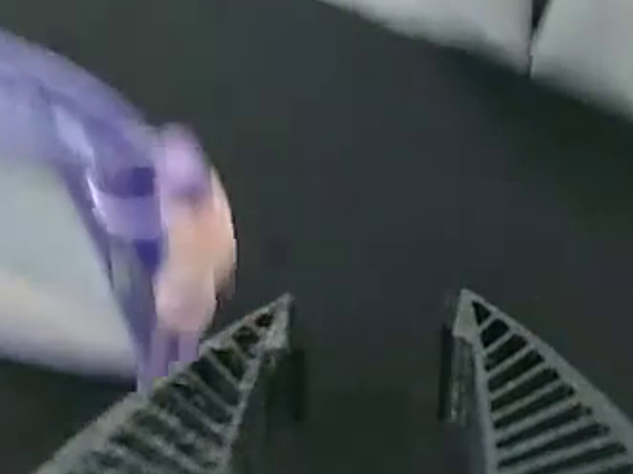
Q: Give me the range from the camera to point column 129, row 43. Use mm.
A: around 474 mm
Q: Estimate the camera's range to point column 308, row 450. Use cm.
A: around 35.0 cm
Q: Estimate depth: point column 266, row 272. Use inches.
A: around 15.5 in
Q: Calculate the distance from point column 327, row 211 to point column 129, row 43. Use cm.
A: around 15.4 cm
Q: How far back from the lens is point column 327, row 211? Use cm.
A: around 41.6 cm
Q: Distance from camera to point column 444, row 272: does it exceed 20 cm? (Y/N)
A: Y
